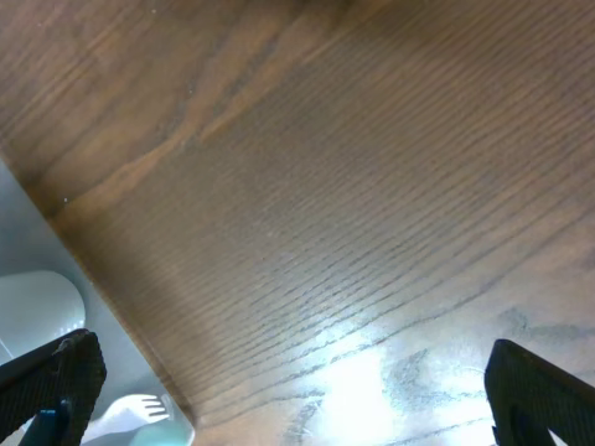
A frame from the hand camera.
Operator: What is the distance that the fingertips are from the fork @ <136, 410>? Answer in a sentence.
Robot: Measured from the fingertips, the fork @ <136, 410> is 25.2cm away.
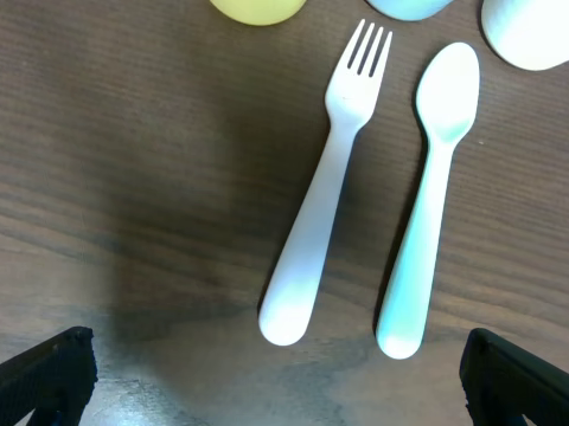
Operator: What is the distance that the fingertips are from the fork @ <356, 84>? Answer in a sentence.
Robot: Measured from the fingertips, the fork @ <356, 84> is 14.5cm away.
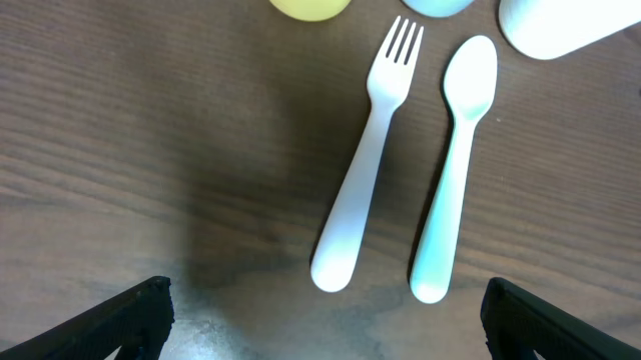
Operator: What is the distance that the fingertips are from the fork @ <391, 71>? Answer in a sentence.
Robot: Measured from the fingertips, the fork @ <391, 71> is 14.4cm away.
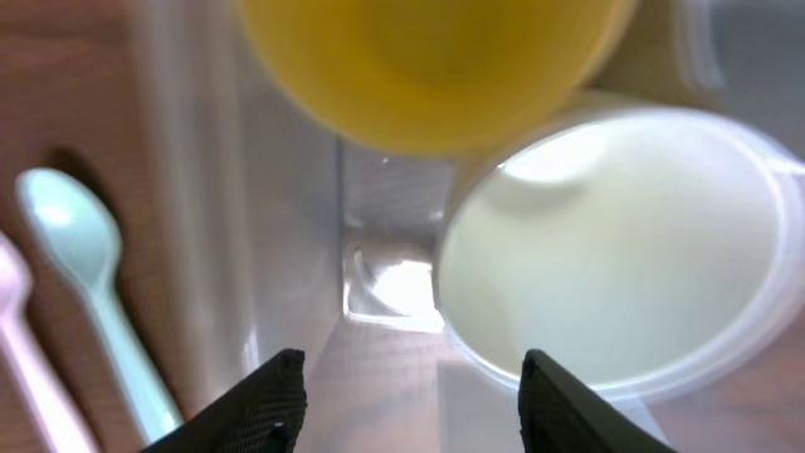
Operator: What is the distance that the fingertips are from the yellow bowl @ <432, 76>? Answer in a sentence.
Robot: Measured from the fingertips, the yellow bowl @ <432, 76> is 11.3cm away.
